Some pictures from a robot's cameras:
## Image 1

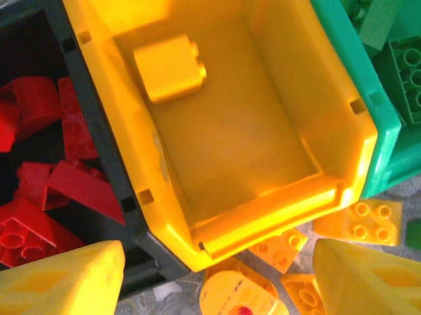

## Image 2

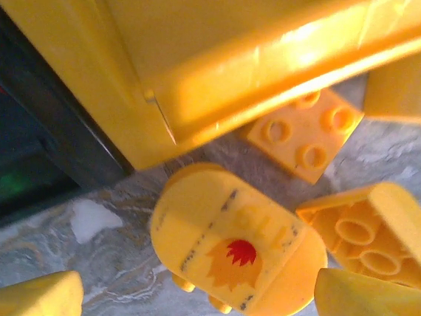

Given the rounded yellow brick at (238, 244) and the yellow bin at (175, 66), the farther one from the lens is the rounded yellow brick.
